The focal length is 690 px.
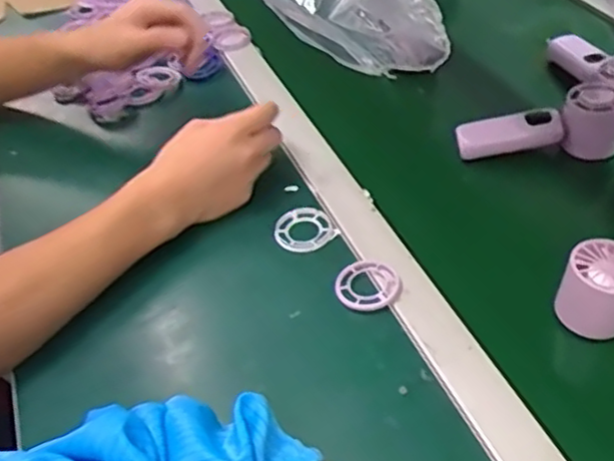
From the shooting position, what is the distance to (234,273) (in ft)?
1.95

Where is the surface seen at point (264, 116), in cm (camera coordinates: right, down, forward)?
(-3.9, -10.6, 64.3)

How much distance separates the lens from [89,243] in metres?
0.55

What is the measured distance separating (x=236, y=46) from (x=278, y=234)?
14.06 inches

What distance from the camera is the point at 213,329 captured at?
1.813 feet

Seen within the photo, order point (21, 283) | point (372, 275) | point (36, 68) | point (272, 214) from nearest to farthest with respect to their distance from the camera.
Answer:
point (21, 283)
point (372, 275)
point (272, 214)
point (36, 68)

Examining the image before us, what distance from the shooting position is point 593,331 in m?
0.52

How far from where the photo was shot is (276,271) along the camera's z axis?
0.59m

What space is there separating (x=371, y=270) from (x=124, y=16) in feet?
1.13

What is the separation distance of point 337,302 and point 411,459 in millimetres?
146

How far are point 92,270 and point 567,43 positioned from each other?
0.57 meters

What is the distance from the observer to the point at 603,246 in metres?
0.52

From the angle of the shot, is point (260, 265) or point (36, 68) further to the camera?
point (36, 68)

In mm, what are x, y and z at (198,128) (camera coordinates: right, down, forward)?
(-97, -91, 617)

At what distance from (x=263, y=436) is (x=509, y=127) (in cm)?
44.1

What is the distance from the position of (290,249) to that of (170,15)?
25.4 cm

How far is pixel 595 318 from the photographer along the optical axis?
506 millimetres

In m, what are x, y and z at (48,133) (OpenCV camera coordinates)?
(-0.277, -0.104, 0.741)

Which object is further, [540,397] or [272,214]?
[272,214]

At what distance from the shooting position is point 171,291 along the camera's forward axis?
0.59 metres

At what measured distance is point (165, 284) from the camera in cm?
59.4

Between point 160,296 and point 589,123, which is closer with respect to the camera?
point 160,296

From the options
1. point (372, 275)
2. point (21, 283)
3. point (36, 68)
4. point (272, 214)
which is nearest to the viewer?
point (21, 283)
